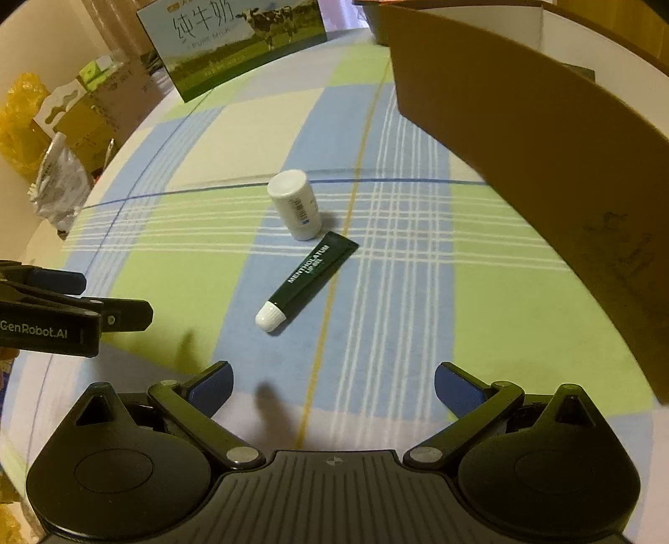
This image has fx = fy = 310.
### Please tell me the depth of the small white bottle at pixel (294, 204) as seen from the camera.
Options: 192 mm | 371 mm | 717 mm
192 mm

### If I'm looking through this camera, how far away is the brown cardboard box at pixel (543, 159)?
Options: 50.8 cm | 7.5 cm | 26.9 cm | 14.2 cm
14.2 cm

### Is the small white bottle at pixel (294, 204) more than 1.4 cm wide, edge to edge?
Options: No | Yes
Yes

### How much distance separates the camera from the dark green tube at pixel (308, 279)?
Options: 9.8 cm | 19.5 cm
19.5 cm

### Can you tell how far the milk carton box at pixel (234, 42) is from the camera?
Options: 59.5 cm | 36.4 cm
36.4 cm

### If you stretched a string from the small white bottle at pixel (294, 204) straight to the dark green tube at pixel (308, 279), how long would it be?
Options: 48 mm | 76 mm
48 mm

